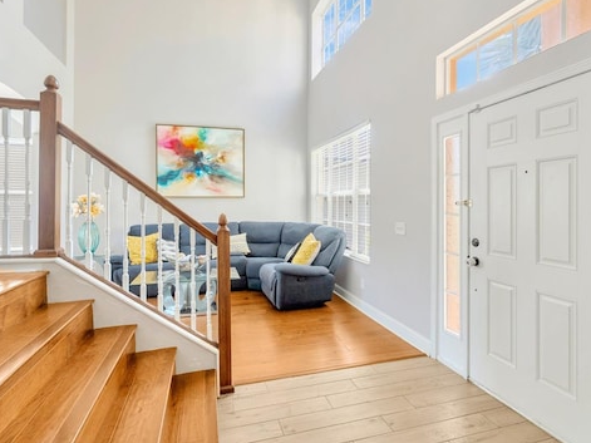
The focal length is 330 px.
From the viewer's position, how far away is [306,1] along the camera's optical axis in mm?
5725

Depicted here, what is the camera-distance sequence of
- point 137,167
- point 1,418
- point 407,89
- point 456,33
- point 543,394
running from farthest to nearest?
1. point 137,167
2. point 407,89
3. point 456,33
4. point 543,394
5. point 1,418

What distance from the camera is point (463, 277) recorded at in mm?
2444

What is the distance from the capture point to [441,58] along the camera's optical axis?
2583 mm

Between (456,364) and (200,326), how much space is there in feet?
7.20

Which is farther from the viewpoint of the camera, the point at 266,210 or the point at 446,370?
the point at 266,210

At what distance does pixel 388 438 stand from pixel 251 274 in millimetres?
3173

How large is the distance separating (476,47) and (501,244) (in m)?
1.43

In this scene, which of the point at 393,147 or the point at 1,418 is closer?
the point at 1,418

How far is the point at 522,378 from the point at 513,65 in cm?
192

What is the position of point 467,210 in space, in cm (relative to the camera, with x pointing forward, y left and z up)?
(239, -125, 9)

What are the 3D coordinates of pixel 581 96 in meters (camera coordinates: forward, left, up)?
(1.65, -1.46, 0.64)

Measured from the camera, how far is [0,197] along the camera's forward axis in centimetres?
418

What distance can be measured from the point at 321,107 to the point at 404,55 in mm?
2290

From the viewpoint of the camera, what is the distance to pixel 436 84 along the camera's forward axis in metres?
2.63

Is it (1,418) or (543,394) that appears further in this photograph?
(543,394)

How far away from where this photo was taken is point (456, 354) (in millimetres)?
2531

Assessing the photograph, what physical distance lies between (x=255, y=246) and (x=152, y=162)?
7.00 feet

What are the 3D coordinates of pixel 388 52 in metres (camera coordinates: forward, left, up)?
(3.28, -0.94, 1.73)

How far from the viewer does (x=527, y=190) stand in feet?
6.44

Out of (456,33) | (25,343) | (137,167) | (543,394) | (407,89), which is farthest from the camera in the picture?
(137,167)

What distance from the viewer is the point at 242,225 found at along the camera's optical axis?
216 inches

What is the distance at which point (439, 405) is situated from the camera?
2.14 metres
